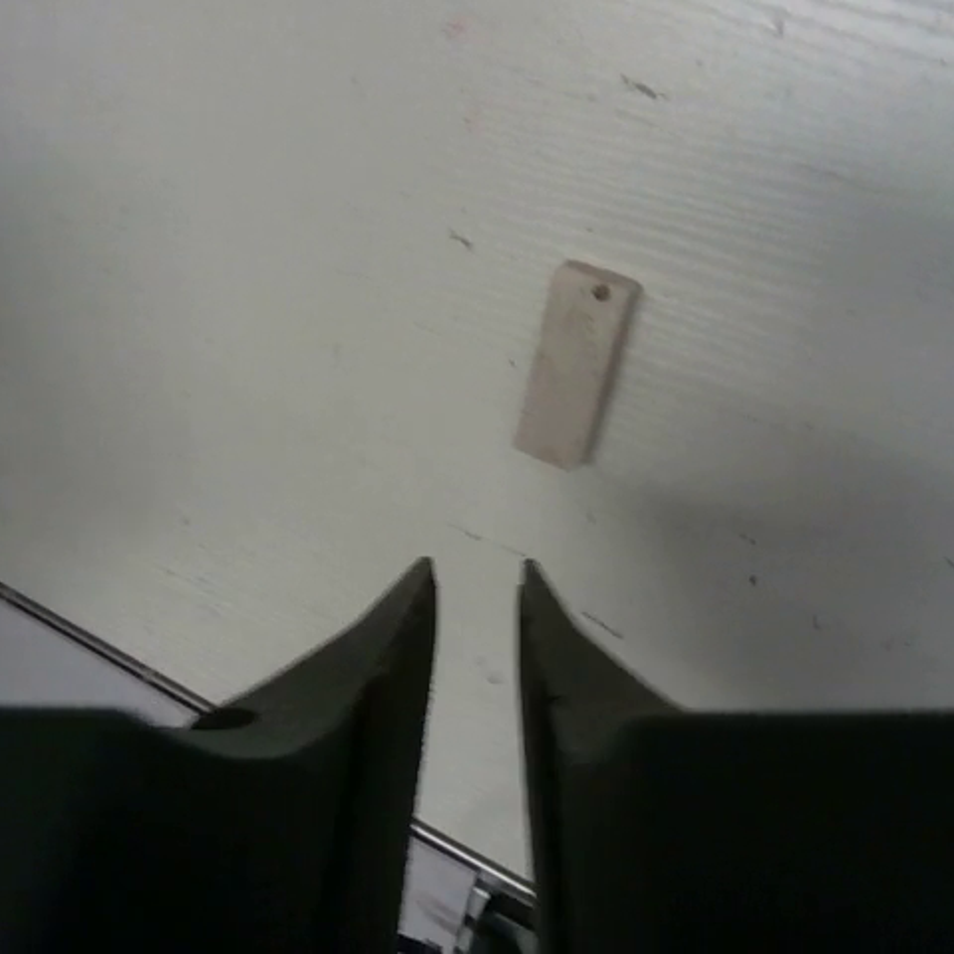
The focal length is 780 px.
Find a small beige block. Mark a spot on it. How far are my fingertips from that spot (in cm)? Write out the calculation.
Where the fingertips would meet: at (476, 575), depth ≈ 14.9 cm
Small beige block: at (577, 364), depth ≈ 20.6 cm
Ahead = object depth − fingertip depth = 20.6 − 14.9 = 5.7 cm
Right of the fingertips ≈ 2.4 cm
Down from the fingertips ≈ -4.9 cm
Total distance = √(ahead² + right² + down²) = √(5.7² + 2.4² + (-4.9)²) = 7.9 cm
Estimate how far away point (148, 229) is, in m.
0.260
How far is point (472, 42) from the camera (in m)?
0.191
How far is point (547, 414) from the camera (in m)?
0.216
